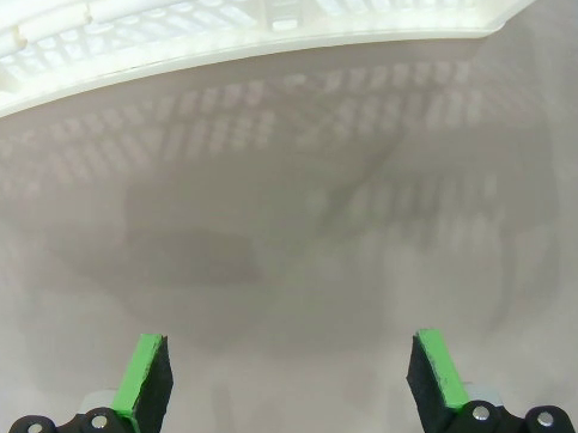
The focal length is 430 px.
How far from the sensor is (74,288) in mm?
214

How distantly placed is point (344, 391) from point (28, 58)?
0.728ft

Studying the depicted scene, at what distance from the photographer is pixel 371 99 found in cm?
20.5

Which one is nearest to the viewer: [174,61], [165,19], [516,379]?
[165,19]

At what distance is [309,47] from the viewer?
0.202 meters

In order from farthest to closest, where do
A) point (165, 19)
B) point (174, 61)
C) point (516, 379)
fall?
point (516, 379)
point (174, 61)
point (165, 19)

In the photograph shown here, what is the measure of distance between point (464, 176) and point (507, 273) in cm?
5.7

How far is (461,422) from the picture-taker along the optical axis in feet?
0.286

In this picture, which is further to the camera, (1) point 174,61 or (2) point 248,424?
(2) point 248,424

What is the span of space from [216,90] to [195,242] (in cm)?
7.6

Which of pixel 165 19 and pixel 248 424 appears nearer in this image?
pixel 165 19

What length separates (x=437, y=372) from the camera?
0.357 ft

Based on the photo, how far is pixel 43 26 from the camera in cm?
11.4

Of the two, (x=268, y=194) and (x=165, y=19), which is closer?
(x=165, y=19)

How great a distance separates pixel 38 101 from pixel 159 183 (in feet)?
0.278

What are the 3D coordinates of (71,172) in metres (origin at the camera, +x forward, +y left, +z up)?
(0.209, 0.115, 0.024)

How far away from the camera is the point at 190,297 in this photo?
0.214 meters

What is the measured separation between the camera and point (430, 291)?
21.2cm

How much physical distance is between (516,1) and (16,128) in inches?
10.24

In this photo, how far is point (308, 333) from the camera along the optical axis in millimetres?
214

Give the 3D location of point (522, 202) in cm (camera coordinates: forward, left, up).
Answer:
(20.8, -12.4, 0.8)

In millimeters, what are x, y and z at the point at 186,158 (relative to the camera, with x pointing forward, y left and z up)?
(208, 50, 29)

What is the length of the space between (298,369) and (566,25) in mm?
247
